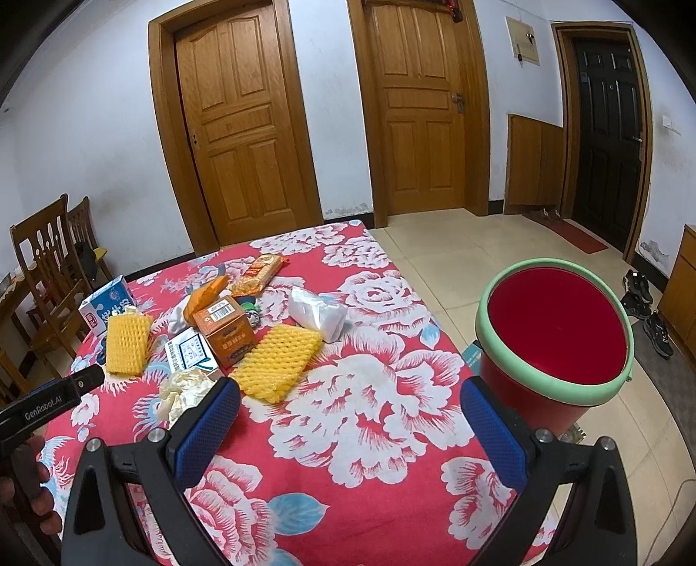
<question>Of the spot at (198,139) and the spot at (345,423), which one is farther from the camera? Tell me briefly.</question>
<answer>The spot at (198,139), by depth.</answer>
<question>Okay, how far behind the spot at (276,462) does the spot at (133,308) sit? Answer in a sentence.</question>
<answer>I'd say 0.13 m.</answer>
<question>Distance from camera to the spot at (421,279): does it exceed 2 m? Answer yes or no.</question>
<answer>No</answer>
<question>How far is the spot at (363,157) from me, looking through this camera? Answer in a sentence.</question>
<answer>The spot at (363,157) sits about 1.56 m away.</answer>
